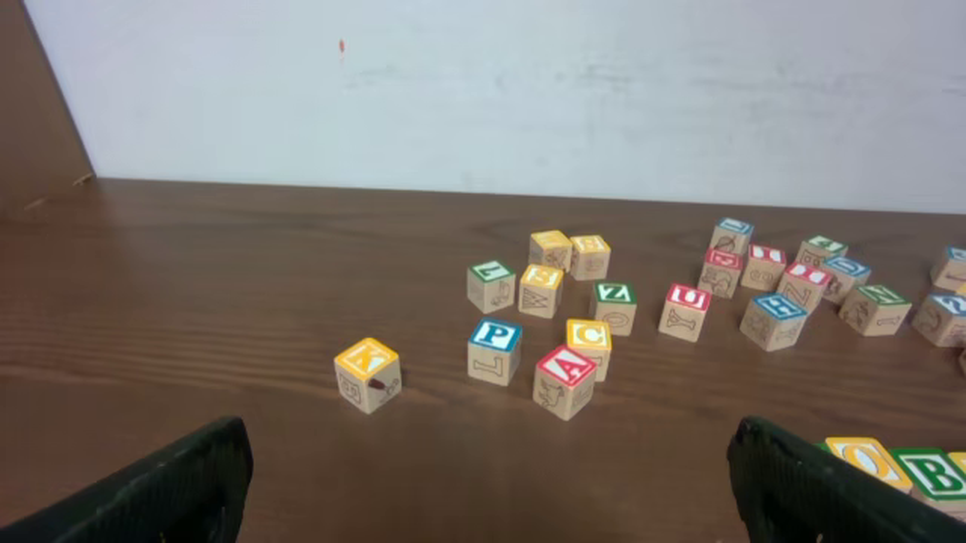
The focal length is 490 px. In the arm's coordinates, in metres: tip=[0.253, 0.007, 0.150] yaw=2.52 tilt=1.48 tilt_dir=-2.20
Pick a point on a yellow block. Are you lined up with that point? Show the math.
Yellow block: pixel (367, 356)
Spot straight below the gripper: below the image
Offset right in the image ~ -0.070 m
Offset up in the image ~ 0.177 m
Image right, in the arm's axes = (cos(yaw), sin(yaw)) = (cos(2.52), sin(2.52)) = (-0.813, 0.582)
Image up, in the arm's axes = (-sin(yaw), cos(yaw)) = (-0.582, -0.813)
Move = offset right * image right + offset up * image up = -0.070 * (-0.813, 0.582) + 0.177 * (-0.582, -0.813) = (-0.046, -0.185) m
New position = tip + move = (0.253, 0.007) + (-0.046, -0.185) = (0.207, -0.178) m
Distance to move = sqrt((-0.046)**2 + (-0.185)**2) = 0.191 m
Lined up (within 0.02 m)? 0.191 >= 0.02, so no
